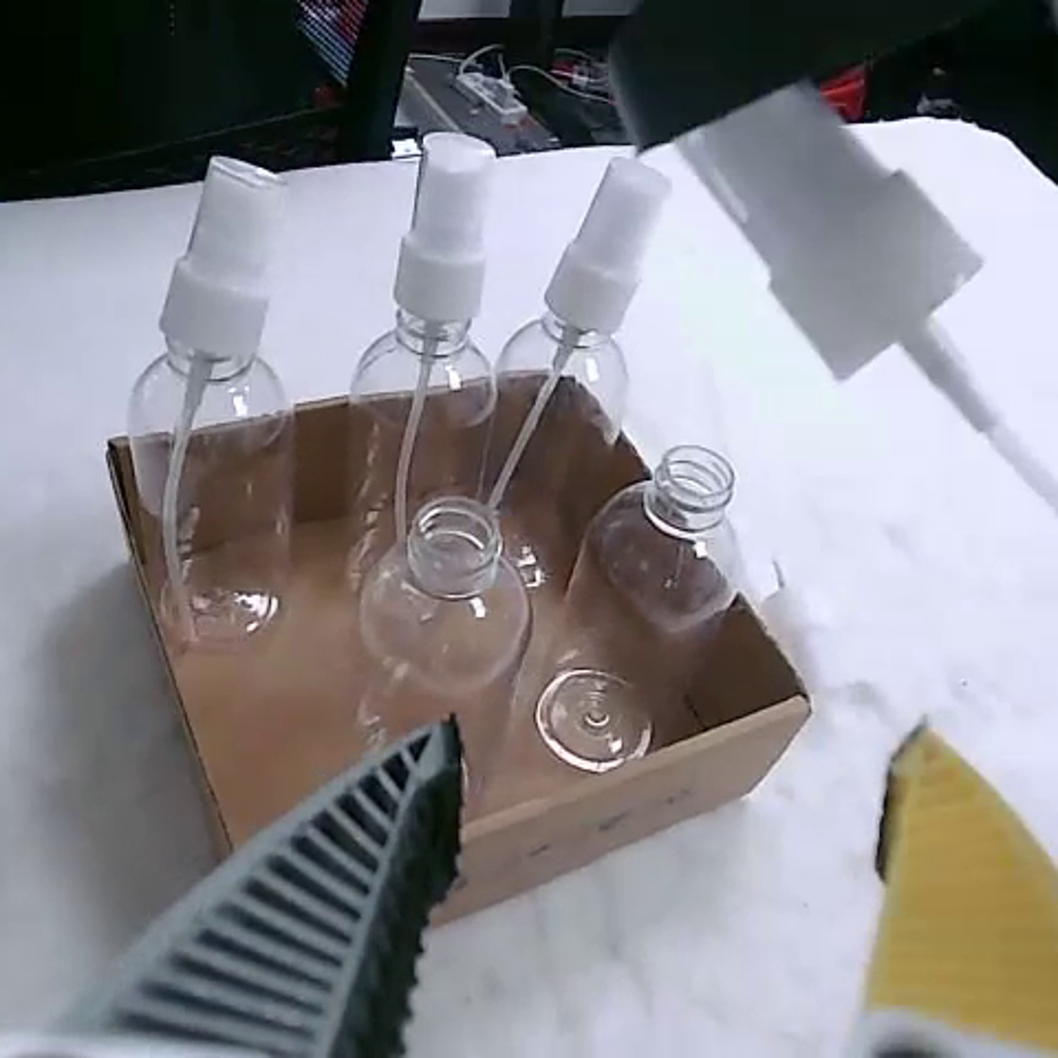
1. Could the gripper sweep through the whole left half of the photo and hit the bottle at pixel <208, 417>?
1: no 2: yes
2
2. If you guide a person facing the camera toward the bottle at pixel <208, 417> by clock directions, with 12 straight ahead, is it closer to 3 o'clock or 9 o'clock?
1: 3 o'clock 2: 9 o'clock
1
